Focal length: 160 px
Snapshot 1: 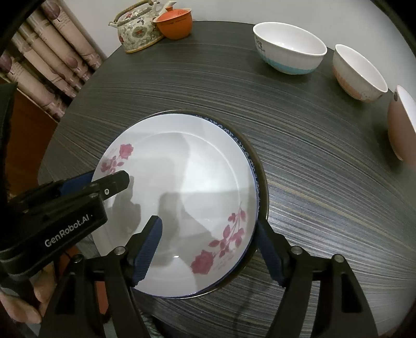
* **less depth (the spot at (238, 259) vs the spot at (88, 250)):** spot at (238, 259)
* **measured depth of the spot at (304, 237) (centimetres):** 12.7
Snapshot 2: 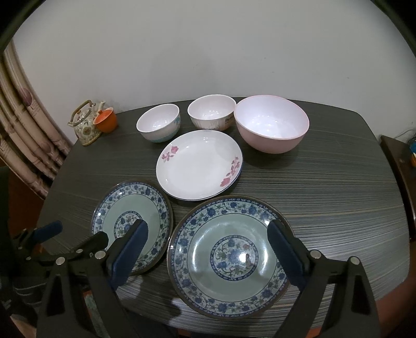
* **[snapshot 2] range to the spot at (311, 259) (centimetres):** 6.0
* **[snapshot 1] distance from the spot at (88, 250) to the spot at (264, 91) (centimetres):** 32.0
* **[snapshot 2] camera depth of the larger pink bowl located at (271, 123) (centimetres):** 32.3
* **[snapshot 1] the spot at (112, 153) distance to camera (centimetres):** 15.8
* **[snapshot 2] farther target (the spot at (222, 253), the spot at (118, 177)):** spot at (118, 177)
